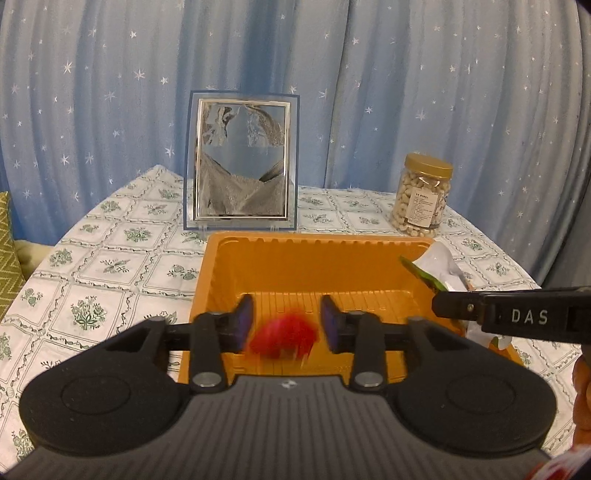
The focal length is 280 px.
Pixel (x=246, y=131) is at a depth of 0.40 metres.
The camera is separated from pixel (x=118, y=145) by 0.60 metres.
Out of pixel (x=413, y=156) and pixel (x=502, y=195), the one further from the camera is pixel (x=502, y=195).
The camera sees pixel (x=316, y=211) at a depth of 0.53 metres.
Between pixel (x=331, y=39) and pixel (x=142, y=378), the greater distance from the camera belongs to pixel (x=331, y=39).
